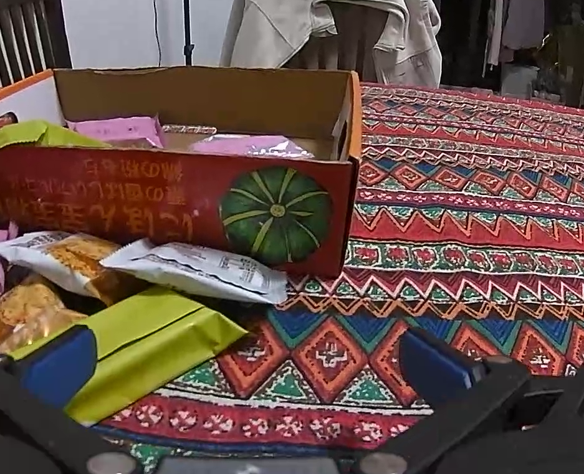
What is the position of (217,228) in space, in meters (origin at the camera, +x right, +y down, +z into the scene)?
(-0.040, -0.004, 0.252)

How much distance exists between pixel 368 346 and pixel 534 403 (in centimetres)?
13.9

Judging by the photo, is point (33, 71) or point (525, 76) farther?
point (525, 76)

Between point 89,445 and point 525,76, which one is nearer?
point 89,445

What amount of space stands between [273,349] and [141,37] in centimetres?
167.2

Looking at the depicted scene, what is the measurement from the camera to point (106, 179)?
242 mm

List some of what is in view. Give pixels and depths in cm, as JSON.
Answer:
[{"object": "counter", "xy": [529, 220], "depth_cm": 32.9}, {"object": "green packet", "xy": [30, 136], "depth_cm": 23.8}]

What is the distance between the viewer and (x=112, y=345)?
177mm

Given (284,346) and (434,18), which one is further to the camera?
(434,18)

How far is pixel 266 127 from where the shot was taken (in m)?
0.452

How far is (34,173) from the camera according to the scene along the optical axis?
0.245 m

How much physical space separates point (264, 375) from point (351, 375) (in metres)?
0.039

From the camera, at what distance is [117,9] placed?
1.381m

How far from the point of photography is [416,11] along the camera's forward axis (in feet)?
3.477

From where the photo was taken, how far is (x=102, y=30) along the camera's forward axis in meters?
1.332

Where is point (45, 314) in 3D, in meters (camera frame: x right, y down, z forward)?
(-0.115, 0.038, 0.194)

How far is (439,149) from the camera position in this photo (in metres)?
0.447

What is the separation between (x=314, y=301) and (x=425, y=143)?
28.2 cm
